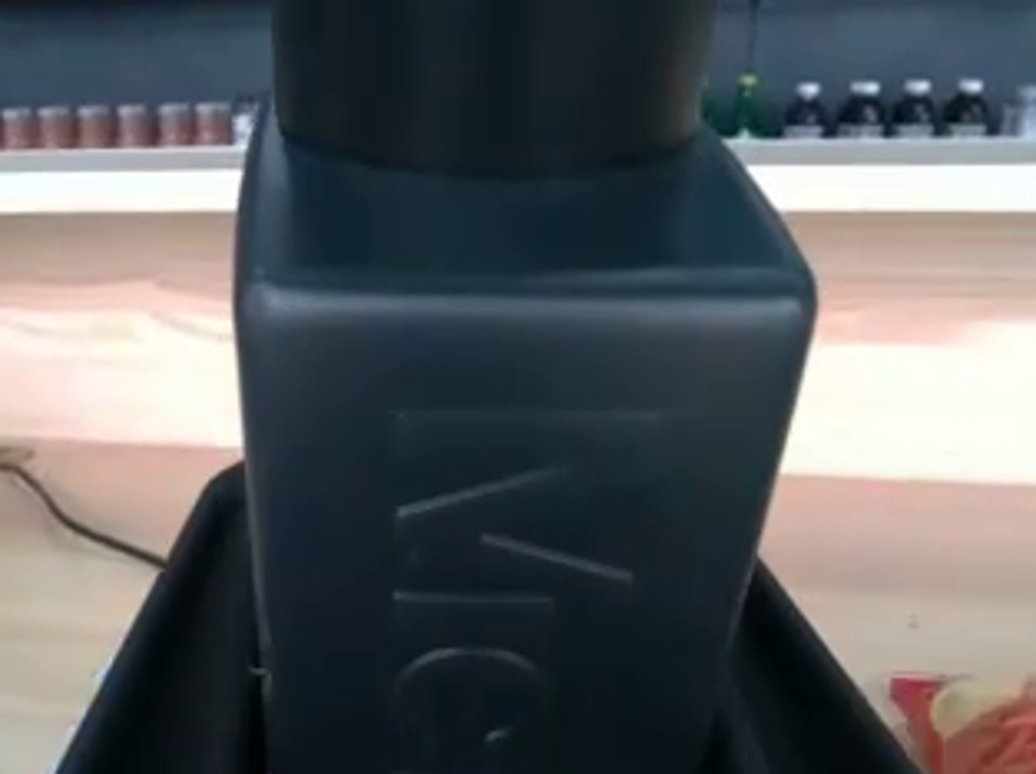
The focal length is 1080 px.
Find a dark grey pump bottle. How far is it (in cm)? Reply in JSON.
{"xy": [527, 302], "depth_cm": 6.2}
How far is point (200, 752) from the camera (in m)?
0.087
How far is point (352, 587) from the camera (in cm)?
7.5
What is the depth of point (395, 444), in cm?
6.7
